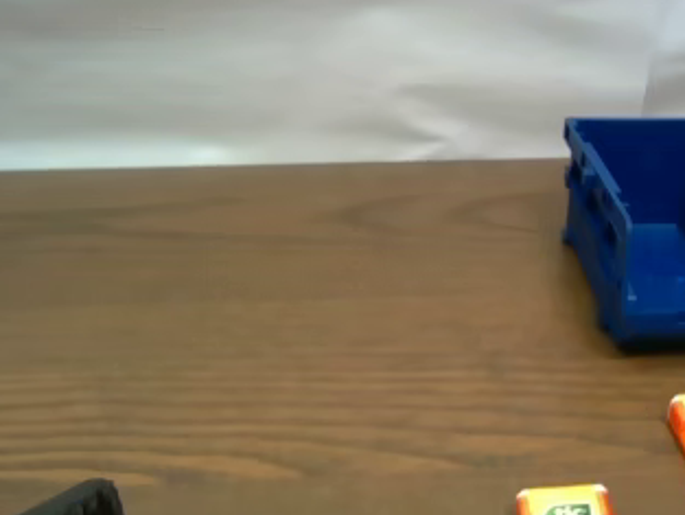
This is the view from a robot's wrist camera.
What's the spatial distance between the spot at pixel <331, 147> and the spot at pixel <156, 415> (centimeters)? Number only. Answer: 31.8
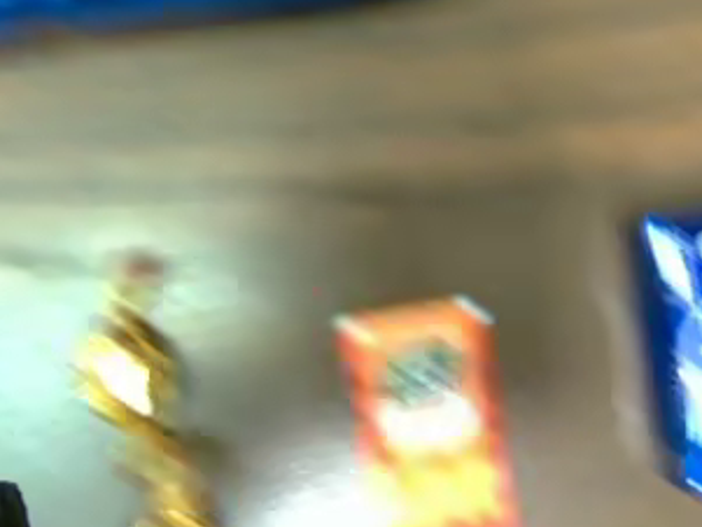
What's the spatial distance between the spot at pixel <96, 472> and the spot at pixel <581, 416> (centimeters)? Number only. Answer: 14.1
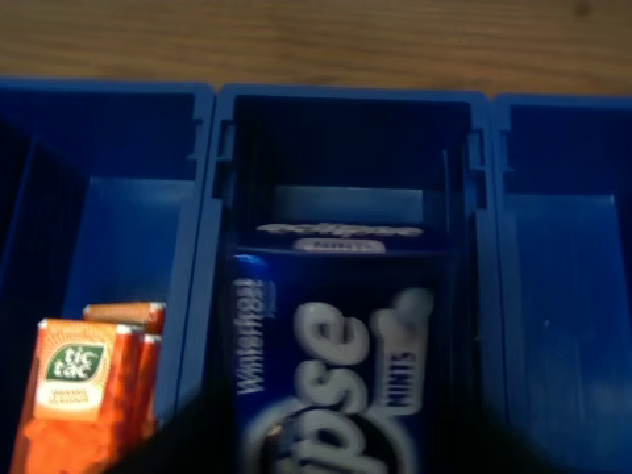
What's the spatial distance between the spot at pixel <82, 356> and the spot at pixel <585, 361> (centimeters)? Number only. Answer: 22.1
